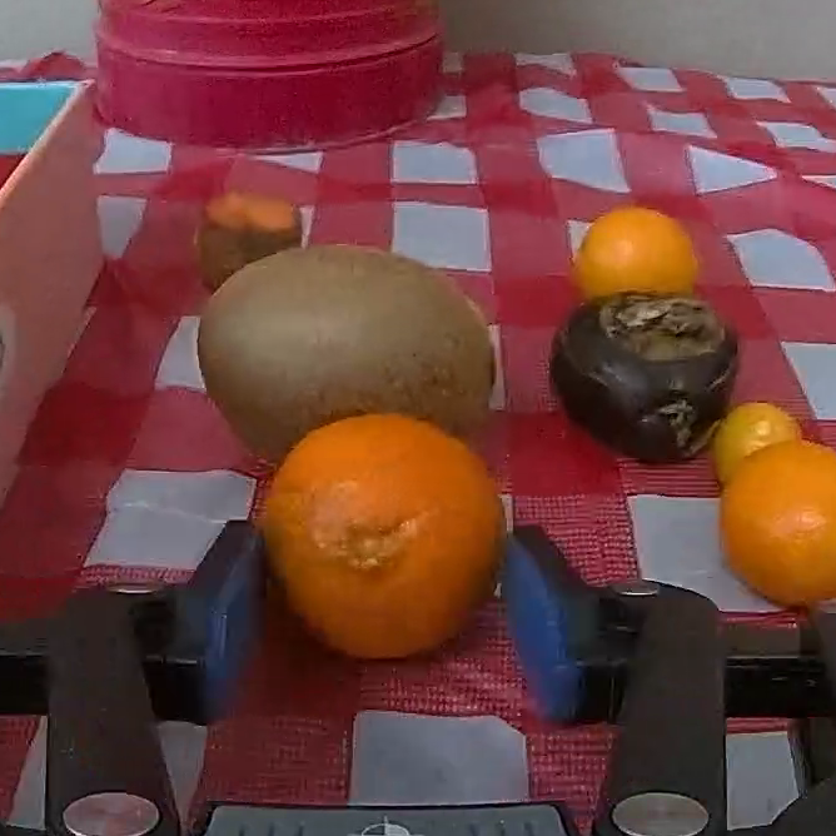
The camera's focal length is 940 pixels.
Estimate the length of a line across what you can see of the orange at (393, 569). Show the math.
True span ≈ 4.1 cm
Endpoints: (355, 417), (415, 656)
Apparent span = √((415 - 355)² + (656 - 417)²) = 246 px
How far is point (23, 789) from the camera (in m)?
0.130
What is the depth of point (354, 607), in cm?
14.2
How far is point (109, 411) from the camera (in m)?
0.216
